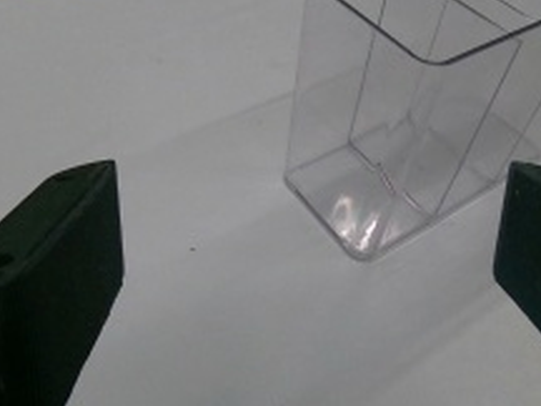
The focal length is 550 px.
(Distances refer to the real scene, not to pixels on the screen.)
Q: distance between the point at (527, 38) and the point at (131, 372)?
I'd say 0.175m.

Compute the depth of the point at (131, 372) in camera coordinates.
0.195m or so.

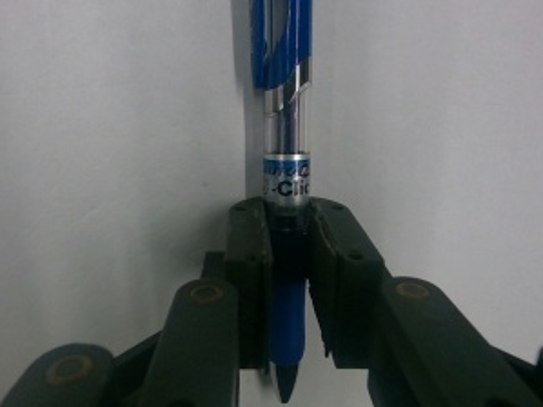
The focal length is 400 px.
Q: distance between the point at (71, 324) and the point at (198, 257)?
I'd say 0.036m.

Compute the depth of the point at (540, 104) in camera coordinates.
0.133m or so.

